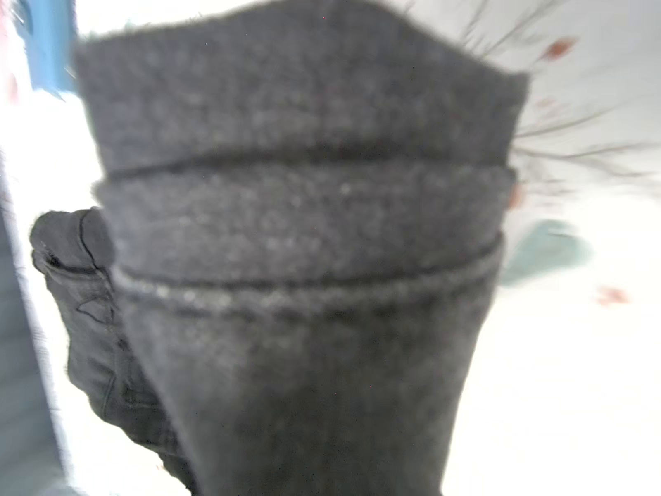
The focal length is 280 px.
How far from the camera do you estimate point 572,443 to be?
11.4cm

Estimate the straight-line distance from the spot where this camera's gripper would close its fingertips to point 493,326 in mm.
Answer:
74

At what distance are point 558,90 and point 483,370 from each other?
0.358 ft

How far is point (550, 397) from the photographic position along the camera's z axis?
0.114m

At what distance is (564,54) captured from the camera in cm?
9.3

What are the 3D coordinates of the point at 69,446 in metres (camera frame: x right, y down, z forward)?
(-0.351, 0.250, 0.389)

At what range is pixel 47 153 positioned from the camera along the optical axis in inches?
10.54

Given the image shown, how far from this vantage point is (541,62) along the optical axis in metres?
0.096

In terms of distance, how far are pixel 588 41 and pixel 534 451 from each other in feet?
0.500

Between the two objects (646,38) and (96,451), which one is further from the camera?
(96,451)

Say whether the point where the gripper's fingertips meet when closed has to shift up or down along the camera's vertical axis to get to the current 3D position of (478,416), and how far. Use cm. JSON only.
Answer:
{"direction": "down", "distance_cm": 2.4}

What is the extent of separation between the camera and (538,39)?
3.76 inches

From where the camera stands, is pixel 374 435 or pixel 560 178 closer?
pixel 374 435

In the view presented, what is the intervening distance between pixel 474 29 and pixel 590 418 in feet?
0.497

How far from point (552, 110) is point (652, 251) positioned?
0.187ft

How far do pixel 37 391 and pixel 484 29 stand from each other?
66.0cm

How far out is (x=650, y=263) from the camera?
3.65 inches

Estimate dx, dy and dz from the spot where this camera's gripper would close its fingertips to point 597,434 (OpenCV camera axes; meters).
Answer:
(0.104, 0.021, 0.013)

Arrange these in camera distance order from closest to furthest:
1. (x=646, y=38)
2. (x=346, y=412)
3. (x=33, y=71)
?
(x=346, y=412) → (x=646, y=38) → (x=33, y=71)

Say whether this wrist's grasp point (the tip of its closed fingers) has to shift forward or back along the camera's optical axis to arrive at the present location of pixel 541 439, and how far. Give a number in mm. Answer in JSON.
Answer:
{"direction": "forward", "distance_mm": 23}

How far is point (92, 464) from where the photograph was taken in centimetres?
36.6

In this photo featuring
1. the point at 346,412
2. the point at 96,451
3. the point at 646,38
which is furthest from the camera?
the point at 96,451

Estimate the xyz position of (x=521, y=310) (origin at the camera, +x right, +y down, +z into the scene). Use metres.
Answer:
(0.080, 0.024, 0.113)

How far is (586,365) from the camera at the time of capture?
0.106m

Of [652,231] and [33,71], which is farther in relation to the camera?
[33,71]

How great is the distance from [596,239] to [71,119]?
0.359 m

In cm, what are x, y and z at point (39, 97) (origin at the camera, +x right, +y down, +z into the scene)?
(-25.9, -12.5, 25.5)
